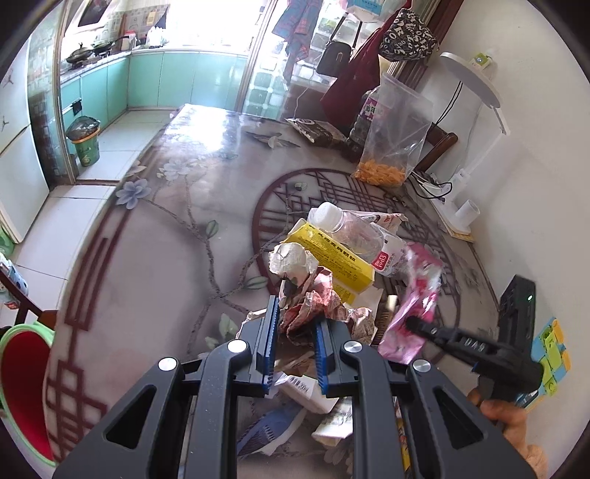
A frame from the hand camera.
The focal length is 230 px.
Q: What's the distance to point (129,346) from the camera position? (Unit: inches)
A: 6.5 in.
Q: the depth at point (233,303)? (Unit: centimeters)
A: 23.7 cm.
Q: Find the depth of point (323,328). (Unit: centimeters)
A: 8.9 cm.
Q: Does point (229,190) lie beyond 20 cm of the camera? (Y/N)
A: Y.
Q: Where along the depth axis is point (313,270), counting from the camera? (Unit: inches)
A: 4.5 in.
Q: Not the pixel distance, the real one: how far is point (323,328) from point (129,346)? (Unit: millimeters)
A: 204 mm.
